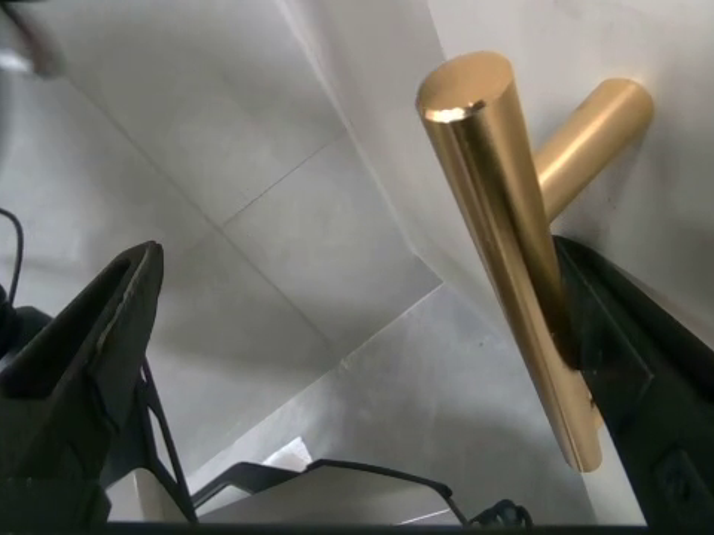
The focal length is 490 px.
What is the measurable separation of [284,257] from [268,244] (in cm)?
3.8

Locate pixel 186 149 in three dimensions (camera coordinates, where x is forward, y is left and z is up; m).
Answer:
(0.550, 0.199, 0.138)

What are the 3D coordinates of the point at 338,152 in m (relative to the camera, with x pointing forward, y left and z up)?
(0.629, 0.025, 0.149)

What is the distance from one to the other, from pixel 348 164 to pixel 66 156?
1.110ft

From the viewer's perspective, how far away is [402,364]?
2.841 ft

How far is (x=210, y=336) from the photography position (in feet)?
2.43

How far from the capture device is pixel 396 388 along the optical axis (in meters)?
0.85

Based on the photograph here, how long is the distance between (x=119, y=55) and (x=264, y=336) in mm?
467

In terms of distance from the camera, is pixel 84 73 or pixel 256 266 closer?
pixel 84 73

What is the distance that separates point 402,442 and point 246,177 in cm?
49.9

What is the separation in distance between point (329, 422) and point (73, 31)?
729 millimetres

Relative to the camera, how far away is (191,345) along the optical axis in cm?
73.8

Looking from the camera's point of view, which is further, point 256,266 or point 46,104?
point 256,266

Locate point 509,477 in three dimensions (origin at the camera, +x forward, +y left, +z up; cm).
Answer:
(69.3, -21.1, -29.3)

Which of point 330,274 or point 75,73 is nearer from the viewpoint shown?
point 75,73

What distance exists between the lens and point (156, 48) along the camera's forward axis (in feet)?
1.56

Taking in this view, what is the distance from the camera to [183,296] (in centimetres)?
67.2

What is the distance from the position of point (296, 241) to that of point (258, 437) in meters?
0.49

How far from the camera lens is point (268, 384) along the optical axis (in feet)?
2.86

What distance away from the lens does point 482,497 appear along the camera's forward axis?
70.0 centimetres

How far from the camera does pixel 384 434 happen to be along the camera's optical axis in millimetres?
831
